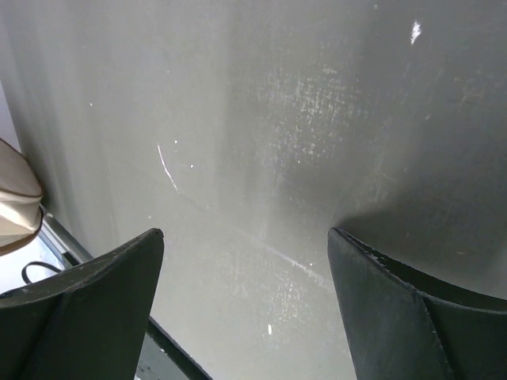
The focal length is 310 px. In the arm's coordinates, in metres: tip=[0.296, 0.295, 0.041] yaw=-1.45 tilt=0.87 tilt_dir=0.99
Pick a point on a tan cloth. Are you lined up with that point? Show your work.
Tan cloth: at (20, 186)
Going straight down, the gripper lands at: (281, 216)
Error right in the image ≈ -0.428 m
Error up in the image ≈ -0.077 m (measured in the arm's xy plane; from this camera angle, the point appears above the landing spot)
Image right, in the arm's axes = (cos(yaw), sin(yaw)) = (cos(-1.45), sin(-1.45)) = (0.121, -0.993)
Image up, in the arm's axes = (-sin(yaw), cos(yaw)) = (0.993, 0.121)
Move = error right × image right + error up × image up = -0.428 × (0.121, -0.993) + (-0.077) × (0.993, 0.121) = (-0.128, 0.416) m
New position = tip + move = (0.296, 0.295) + (-0.128, 0.416) = (0.168, 0.711) m
Distance to move = √((-0.128)² + 0.416²) = 0.435 m
Lined up (within 0.02 m)? 0.435 ≥ 0.02, so no
